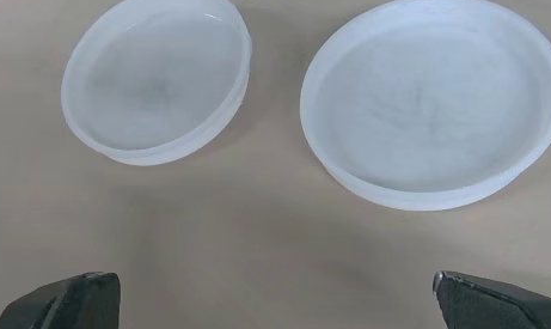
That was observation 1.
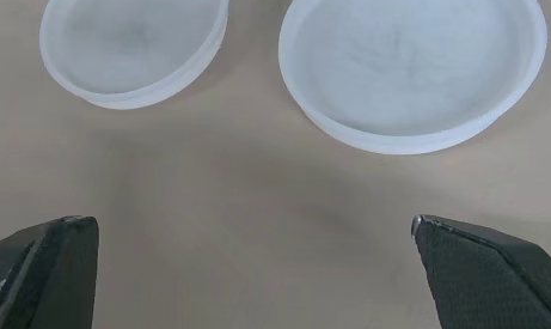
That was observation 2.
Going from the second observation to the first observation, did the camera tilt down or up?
up
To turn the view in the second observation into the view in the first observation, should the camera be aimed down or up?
up
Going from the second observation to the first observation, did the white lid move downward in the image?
yes
